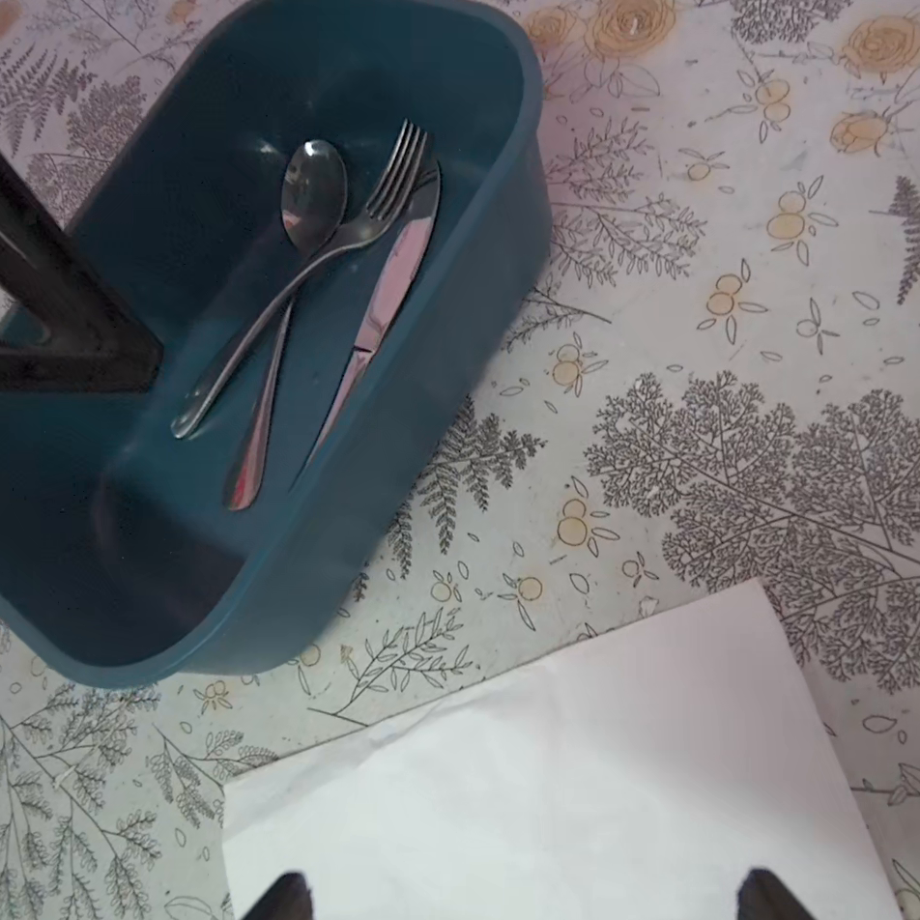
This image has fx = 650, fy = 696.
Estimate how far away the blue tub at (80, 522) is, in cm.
25.4
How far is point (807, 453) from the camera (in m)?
0.215
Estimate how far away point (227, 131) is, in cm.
27.5
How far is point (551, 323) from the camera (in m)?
0.257
